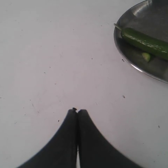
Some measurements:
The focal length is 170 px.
Estimate the camera's range to point (141, 101). Answer in centimetres. No need to be exact.
=> 24
In this picture, how far from the camera is the vegetable seen at (147, 43) (centimetres)? No need to be exact.
=> 28
Distance of point (25, 68) from camera < 17 centimetres? Reply YES or NO.
=> NO.
Am I right that point (80, 87) is closer to the camera than point (80, 27), or not? Reply YES or NO.
=> YES.
What's the difference between how far point (158, 108) is and how far point (88, 119) is from the camera (centimetres)? No need to be exact.
=> 13
Estimate the camera's range to point (89, 104). Answer in centimetres. No need to be exact.
=> 25
How far apart, point to point, are point (158, 108) and the vegetable seen at (147, 43) (centimetres)? No need to be exact.
=> 11
